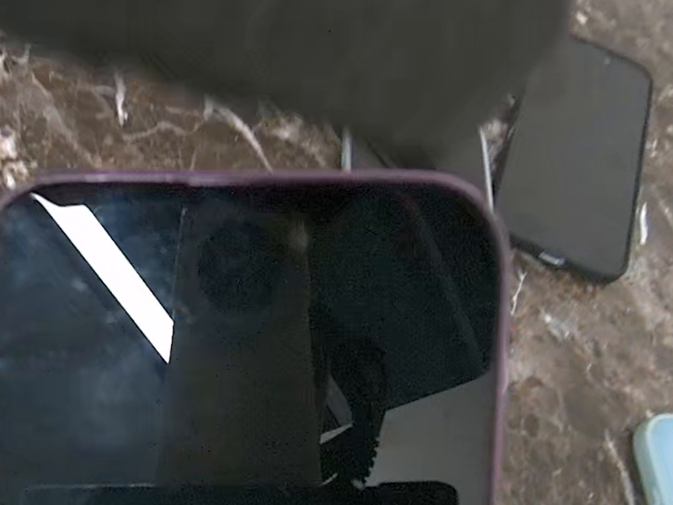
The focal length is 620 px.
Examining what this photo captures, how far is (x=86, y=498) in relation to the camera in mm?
74

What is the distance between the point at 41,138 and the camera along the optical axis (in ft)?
0.94

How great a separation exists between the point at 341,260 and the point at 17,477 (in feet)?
0.17

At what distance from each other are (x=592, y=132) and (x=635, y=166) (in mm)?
29

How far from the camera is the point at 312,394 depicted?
0.08 metres

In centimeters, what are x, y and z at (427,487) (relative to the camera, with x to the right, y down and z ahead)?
(1.2, 3.0, 8.2)

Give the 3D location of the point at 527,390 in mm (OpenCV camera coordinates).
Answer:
(85, 61, 294)

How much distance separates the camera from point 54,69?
308 millimetres

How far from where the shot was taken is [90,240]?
0.08 meters

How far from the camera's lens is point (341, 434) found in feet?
0.26

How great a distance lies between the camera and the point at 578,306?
0.33 meters

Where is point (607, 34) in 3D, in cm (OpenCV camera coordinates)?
(16.5, -12.2, 45.0)

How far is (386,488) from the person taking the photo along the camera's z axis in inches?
3.16

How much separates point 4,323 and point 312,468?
44 mm

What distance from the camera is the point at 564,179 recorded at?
14.17 inches

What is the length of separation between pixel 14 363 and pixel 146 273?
2.1 centimetres

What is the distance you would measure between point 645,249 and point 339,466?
0.33 meters
